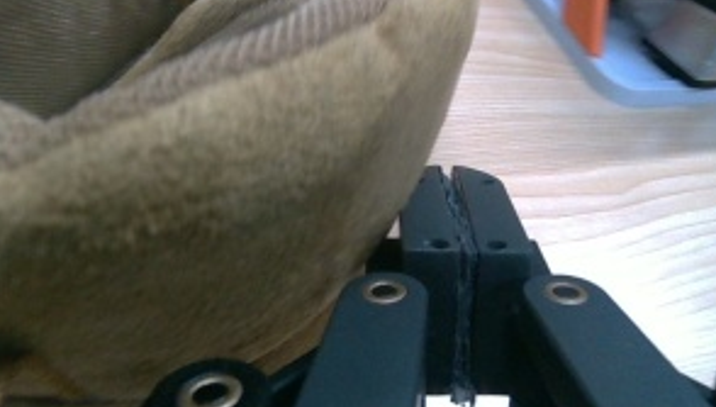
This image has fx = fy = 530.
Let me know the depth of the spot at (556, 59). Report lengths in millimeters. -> 317
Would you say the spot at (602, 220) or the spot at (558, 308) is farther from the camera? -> spot at (602, 220)
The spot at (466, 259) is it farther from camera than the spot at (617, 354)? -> Yes
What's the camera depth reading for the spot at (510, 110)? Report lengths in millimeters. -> 278
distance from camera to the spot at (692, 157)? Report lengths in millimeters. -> 278
